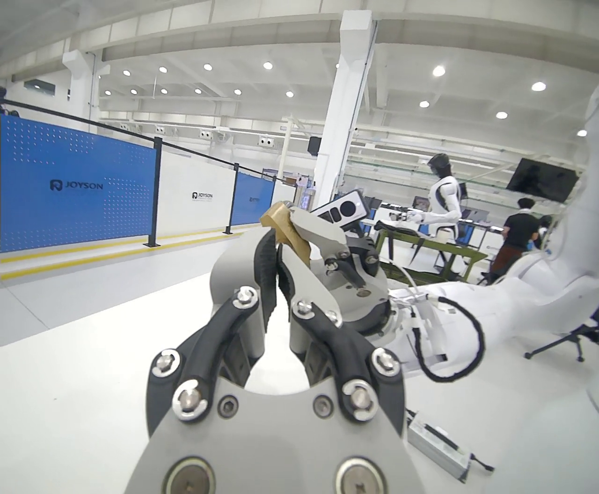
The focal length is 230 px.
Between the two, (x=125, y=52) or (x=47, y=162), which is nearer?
(x=47, y=162)

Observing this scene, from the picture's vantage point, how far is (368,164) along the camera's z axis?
223.22 inches

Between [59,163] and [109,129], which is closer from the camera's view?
[59,163]

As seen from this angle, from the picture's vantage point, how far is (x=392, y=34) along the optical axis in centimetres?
318.8

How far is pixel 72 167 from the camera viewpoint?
161.8cm

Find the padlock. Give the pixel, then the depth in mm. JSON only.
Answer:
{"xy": [283, 225], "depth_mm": 143}

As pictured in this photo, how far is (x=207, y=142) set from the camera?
6.25m

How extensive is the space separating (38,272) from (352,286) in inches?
85.93

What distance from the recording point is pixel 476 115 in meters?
4.35

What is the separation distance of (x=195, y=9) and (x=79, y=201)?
423.4 centimetres

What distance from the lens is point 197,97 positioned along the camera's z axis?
593.0 centimetres

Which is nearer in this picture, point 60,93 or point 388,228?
point 388,228

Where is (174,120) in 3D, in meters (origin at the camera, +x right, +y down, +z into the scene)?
(-3.066, -3.629, 6.106)

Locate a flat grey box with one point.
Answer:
(437, 443)

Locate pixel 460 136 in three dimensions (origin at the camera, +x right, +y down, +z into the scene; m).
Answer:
(3.825, -2.459, 4.612)

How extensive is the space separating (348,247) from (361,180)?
6.28 meters

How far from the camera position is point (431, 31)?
9.821 ft

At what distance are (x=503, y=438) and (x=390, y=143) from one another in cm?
568.4

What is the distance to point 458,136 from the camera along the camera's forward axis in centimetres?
462.9
